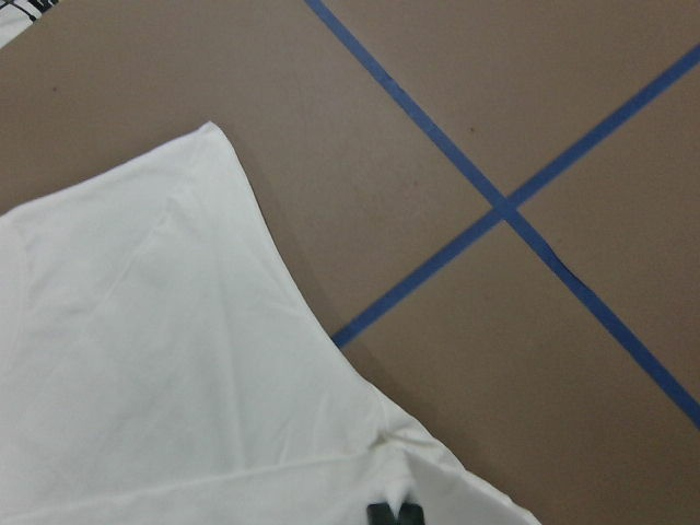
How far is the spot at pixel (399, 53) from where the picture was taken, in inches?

That's 15.0 inches.

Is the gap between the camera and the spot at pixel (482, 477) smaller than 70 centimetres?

yes

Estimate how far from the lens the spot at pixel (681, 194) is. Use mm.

Approximately 316 millimetres.

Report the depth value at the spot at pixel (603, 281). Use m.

Maybe 0.311 metres.

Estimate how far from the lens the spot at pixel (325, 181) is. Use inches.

That's 14.3 inches.

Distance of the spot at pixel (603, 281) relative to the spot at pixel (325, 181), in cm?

About 19.4 centimetres apart.

